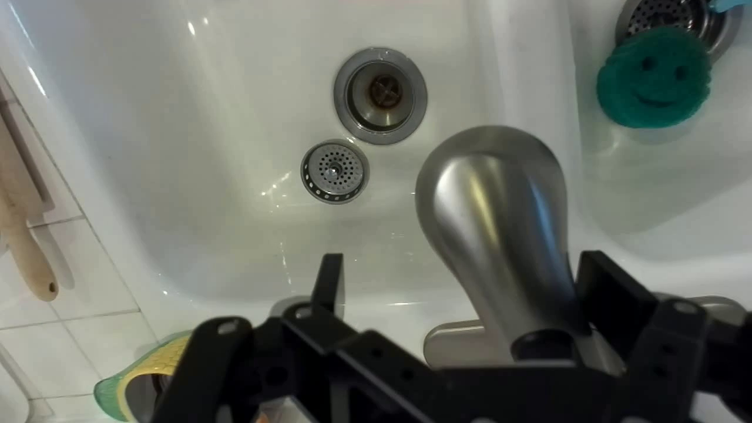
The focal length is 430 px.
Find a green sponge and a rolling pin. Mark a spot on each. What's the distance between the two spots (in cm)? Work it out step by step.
Green sponge: at (654, 75), depth ≈ 42.8 cm
Rolling pin: at (19, 194), depth ≈ 38.0 cm
Difference across the image ≈ 60.2 cm
Depth difference = 42.8 - 38.0 = 4.8 cm
Total distance = sqrt(difference across the image^2 + depth difference^2) = sqrt(60.2^2 + 4.8^2) = 60.4 cm
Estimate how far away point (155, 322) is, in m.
0.46
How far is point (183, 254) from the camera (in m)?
0.47
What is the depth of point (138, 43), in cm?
45.5
